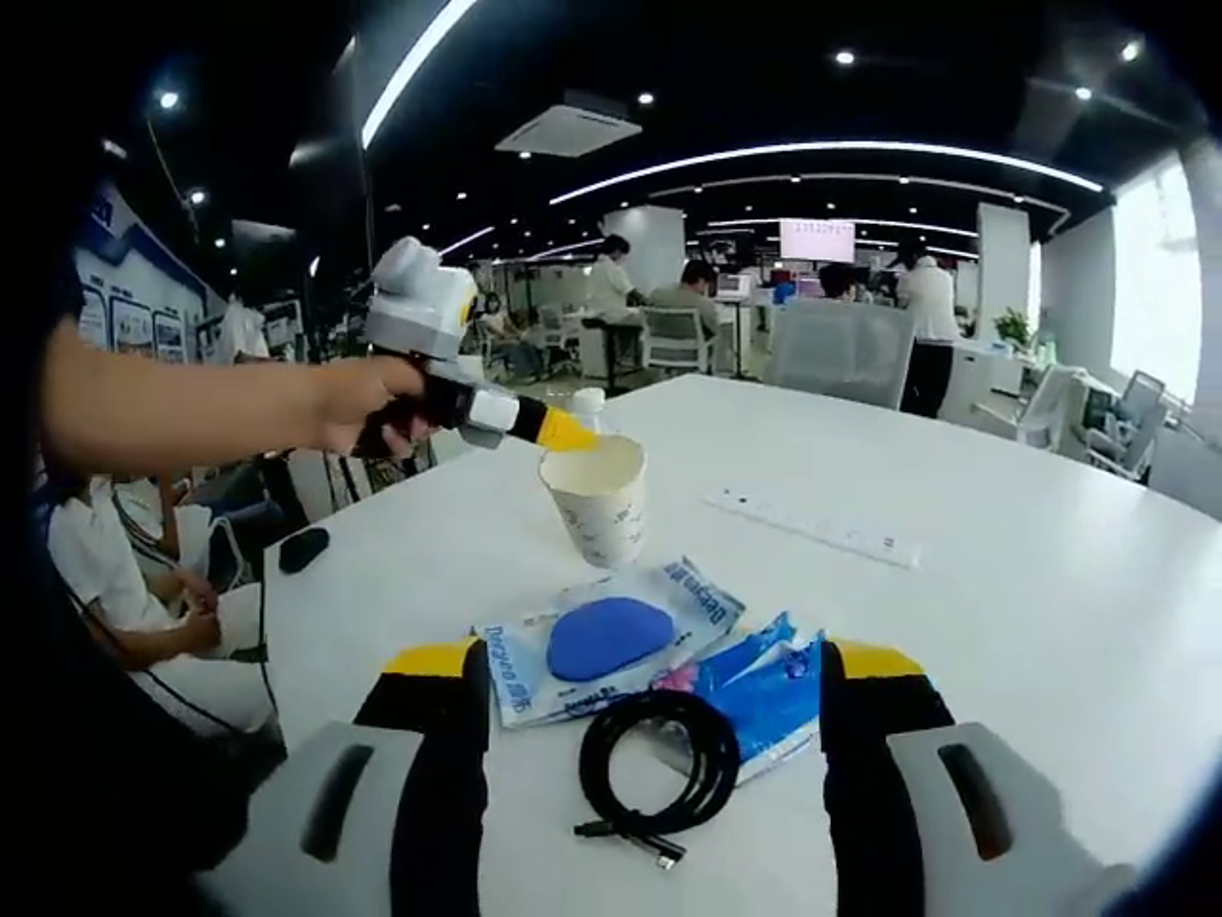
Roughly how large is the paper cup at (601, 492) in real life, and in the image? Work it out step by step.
Physical span: about 8.5 cm
Opposite edges: (587, 449), (623, 561)
Span in pixels = sqrt((623 - 587)^2 + (561 - 449)^2) = 118 px
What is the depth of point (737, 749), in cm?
21.7
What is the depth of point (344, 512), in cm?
55.8
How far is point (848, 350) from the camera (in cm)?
100.8
